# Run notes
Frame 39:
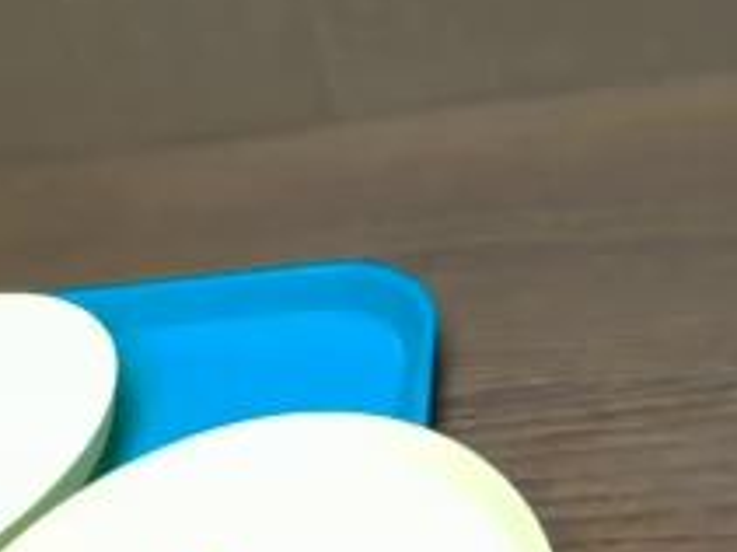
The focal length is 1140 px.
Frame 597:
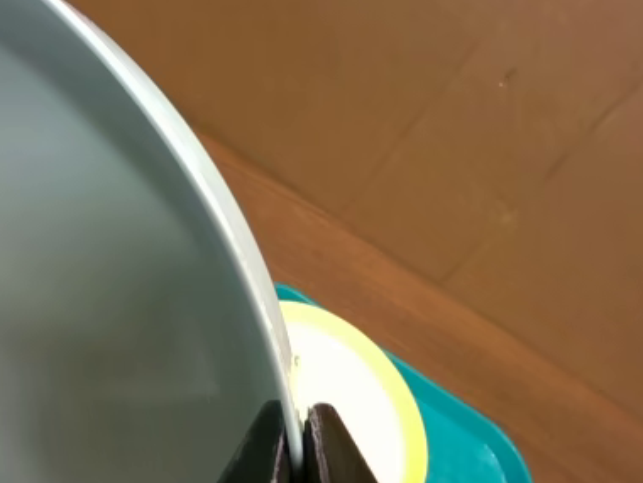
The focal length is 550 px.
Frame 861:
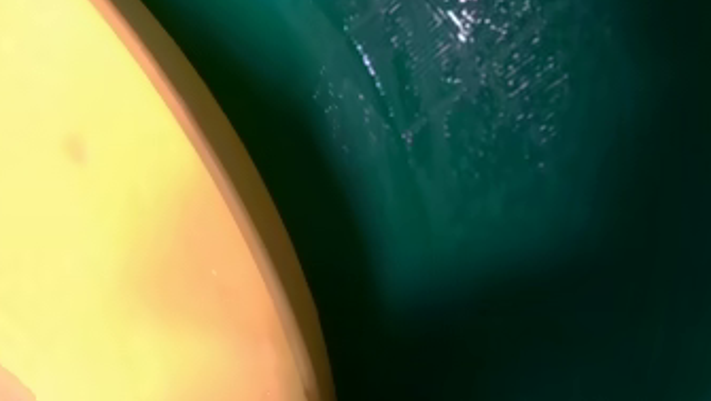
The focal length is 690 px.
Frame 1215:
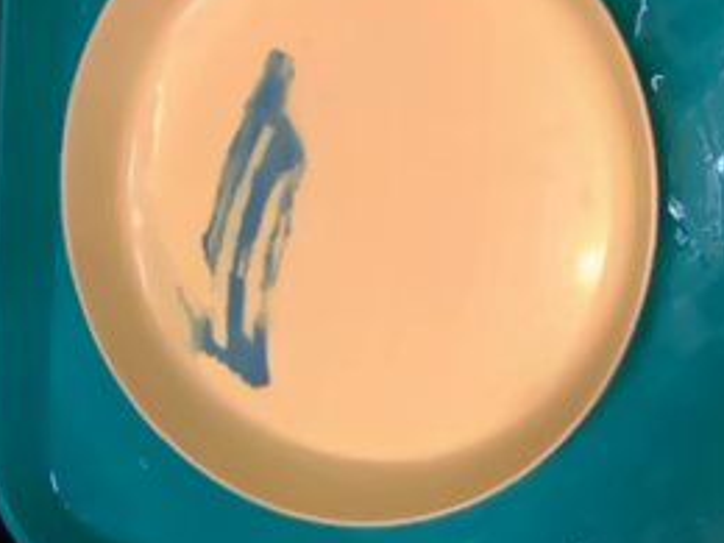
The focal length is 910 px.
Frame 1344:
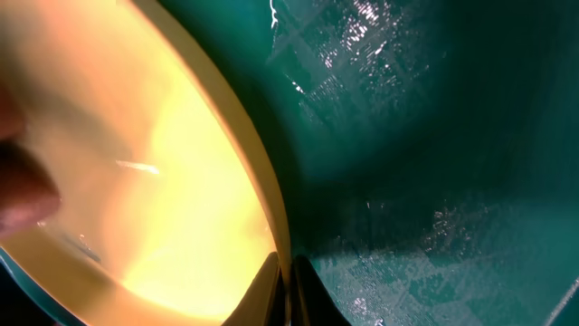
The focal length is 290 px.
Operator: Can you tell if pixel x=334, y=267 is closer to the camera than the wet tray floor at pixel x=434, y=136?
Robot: Nope
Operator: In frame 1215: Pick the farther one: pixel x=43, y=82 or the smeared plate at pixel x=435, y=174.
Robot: Pixel x=43, y=82
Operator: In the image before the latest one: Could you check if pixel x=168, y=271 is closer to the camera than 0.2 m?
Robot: Nope
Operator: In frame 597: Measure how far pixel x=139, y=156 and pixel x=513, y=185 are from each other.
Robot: 0.539 m
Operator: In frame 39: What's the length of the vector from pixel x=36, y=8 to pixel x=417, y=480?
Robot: 0.429 m
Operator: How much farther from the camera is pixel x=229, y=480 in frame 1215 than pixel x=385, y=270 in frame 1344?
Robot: 0.196 m
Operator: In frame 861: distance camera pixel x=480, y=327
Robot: 0.087 m
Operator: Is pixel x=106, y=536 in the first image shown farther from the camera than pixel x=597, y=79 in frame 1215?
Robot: Yep
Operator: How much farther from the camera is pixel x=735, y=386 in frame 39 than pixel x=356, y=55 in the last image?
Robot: 0.320 m
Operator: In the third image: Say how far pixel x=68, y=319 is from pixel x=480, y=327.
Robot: 0.060 m
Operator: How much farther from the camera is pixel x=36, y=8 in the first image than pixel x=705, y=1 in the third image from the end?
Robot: 0.574 m
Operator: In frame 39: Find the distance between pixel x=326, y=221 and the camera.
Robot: 0.544 m
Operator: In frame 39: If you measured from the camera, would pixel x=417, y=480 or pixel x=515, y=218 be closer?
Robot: Pixel x=417, y=480
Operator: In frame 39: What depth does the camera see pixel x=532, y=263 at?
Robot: 0.475 m
